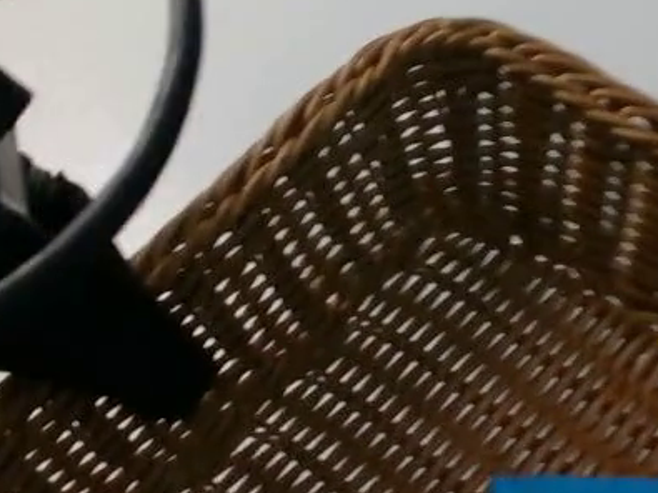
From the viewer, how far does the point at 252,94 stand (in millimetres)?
651

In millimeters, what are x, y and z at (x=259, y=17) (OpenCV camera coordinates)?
(-47, -154, 699)

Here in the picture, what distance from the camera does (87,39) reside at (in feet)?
2.30

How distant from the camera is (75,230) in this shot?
24.8 centimetres

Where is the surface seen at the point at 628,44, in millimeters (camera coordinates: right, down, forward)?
(186, -125, 640)

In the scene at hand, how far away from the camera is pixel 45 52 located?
69.8 cm

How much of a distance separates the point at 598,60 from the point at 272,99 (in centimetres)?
20.3

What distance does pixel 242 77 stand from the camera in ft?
2.17

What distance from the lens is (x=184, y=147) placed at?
2.056ft

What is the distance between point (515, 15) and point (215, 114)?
20.4 centimetres

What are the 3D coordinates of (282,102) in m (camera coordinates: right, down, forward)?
(-0.029, -0.090, 0.643)

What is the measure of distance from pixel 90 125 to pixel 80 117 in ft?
0.04

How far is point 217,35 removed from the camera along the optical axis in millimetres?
691

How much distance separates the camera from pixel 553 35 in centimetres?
65.3

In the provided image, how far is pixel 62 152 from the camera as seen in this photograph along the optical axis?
63.4 centimetres
